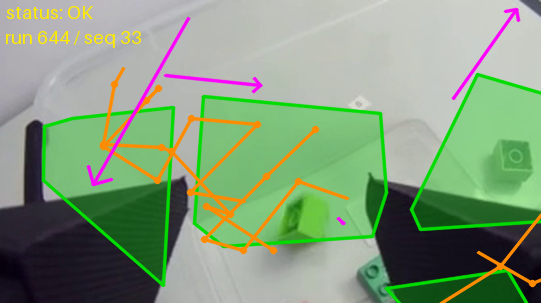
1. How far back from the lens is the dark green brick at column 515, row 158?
26.3 cm
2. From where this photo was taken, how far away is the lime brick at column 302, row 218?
25.7 cm
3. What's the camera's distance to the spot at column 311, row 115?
26.2 cm
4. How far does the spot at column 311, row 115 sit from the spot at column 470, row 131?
16.3 cm
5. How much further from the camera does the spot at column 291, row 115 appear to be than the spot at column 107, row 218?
18.9 cm
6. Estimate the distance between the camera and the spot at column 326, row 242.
28.0 cm
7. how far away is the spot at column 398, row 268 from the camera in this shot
8.7 cm
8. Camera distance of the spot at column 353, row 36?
22.4 cm
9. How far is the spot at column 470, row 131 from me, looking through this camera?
30.4 cm
